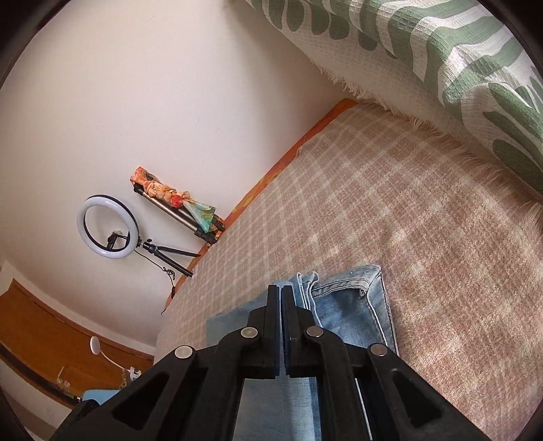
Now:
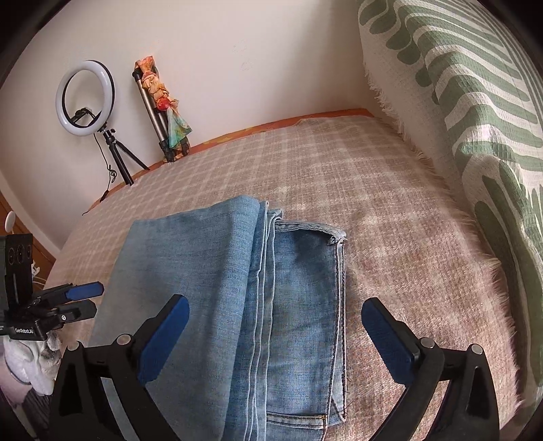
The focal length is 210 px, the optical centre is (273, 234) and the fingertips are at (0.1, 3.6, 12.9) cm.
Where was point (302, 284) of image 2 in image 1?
[354, 335]
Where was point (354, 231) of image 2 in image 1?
[387, 256]
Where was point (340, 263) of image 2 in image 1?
[377, 307]
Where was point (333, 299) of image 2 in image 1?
[380, 342]
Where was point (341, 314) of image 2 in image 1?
[395, 349]
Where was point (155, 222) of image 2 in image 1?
[223, 317]
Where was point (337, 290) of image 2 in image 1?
[381, 334]
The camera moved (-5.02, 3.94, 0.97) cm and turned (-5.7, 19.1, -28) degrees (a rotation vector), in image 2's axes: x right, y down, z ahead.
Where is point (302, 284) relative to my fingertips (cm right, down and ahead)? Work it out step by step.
Match in image 1: (354, 335)
Lens distortion: large, but it has little effect on this depth
With the camera's turn undone = (354, 335) rotated by (5.7, -19.1, 28) degrees = (234, 316)
Disparity in x = 234 - 302 = -68 px
Pixels from centre = 234 - 273 = -39 px
Depth = (focal length * move right - pixels from centre * move ahead) / disparity = (210 * (-5.02) - (-39) * 0.97) / (-68) = (-1054.2 - (-37.83)) / (-68) = -1016.37 / (-68) = 14.9 cm
Right of the camera = (x - centre x) * depth / focal length = (302 - 273) * 14.9 / 210 = 2.1 cm
Down from the camera = (y - centre y) * depth / focal length = (284 - 234) * 14.9 / 210 = 3.5 cm
Offset = (right, down, depth) - fingertips = (2.1, 3.5, 14.9) - (0.1, 3.6, 12.9) = (2.0, -0.1, 2.0) cm
If I closed now, would that point be between the fingertips? no
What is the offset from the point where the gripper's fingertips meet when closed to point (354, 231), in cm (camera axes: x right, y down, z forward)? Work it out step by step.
Match in image 1: (387, 256)
Lens distortion: too large to triangulate
Estimated depth: about 19.4 cm
Right of the camera: about 7.9 cm
Down from the camera: about -0.4 cm
Offset = (right, down, depth) - fingertips = (7.9, -0.4, 19.4) - (0.1, 3.6, 12.9) = (7.8, -4.0, 6.5) cm
If I closed now, would that point be between the fingertips? no
